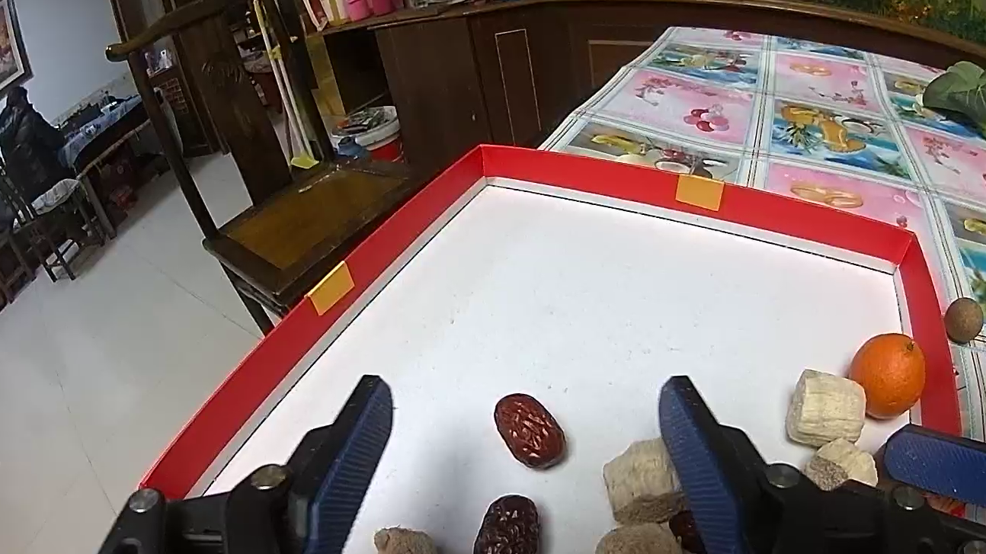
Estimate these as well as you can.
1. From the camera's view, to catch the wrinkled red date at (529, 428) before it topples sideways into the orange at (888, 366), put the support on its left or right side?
right
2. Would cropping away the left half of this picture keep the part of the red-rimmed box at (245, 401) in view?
no
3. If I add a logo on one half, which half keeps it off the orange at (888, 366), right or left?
left
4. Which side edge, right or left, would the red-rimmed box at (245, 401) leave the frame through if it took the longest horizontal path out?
right
